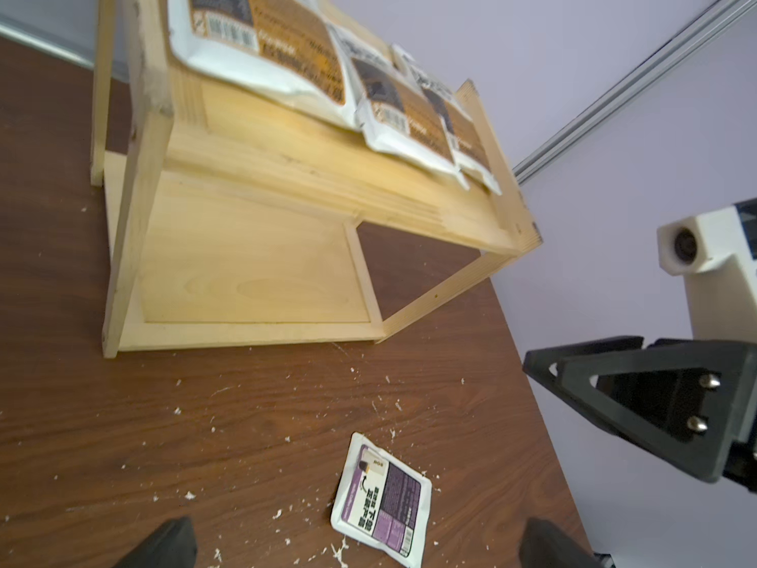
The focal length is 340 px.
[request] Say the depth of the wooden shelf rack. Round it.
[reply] The camera is 14cm from the wooden shelf rack.
